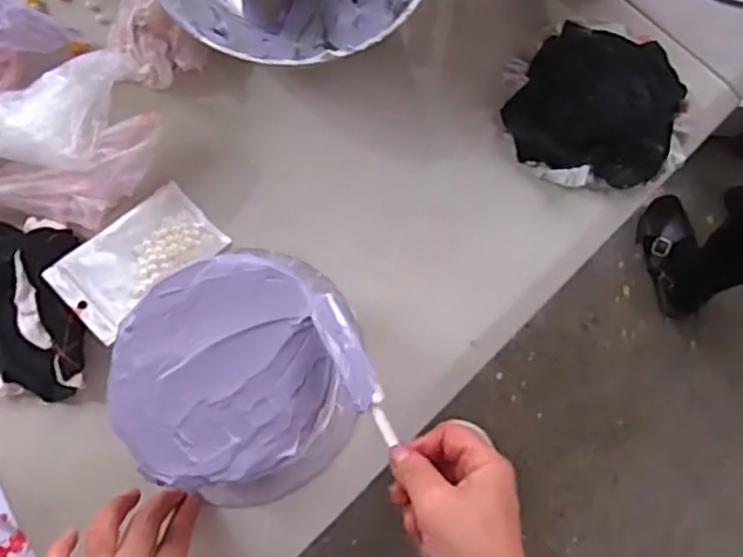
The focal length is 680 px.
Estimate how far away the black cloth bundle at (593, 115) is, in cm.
62.1
